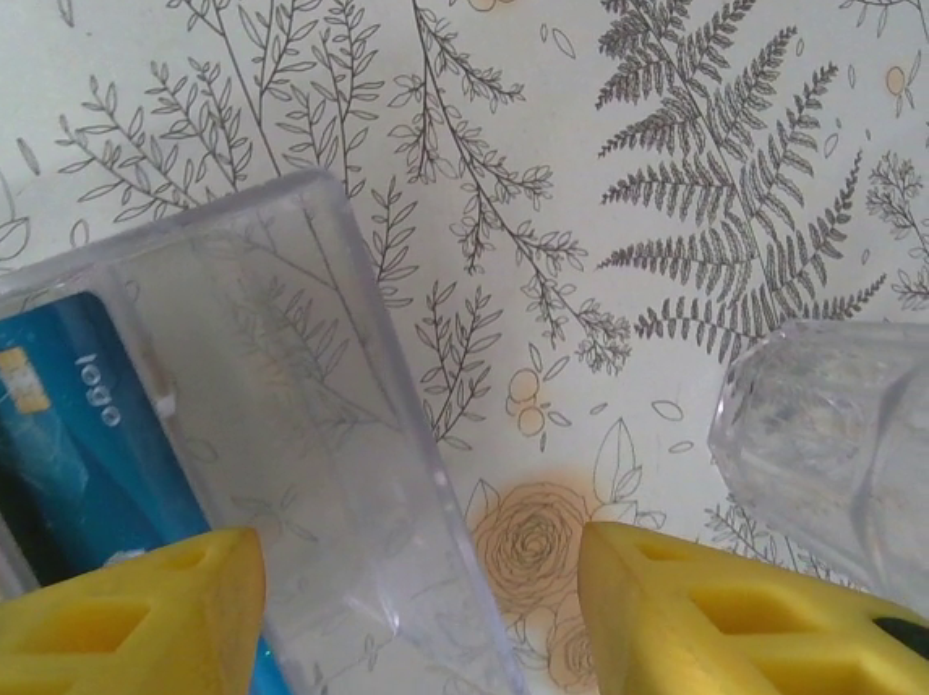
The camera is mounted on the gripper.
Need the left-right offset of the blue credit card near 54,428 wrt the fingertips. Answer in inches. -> The left/right gap between the gripper fingers and the blue credit card near 54,428 measures 2.3 inches left.
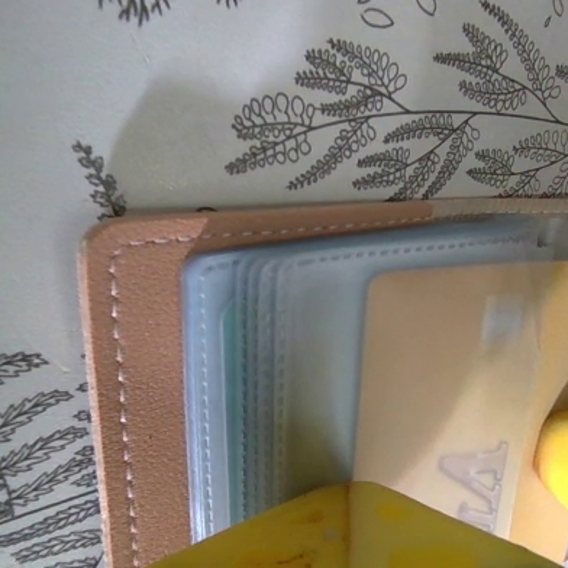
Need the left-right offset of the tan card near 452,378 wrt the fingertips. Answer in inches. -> The left/right gap between the gripper fingers and the tan card near 452,378 measures 0.7 inches right.
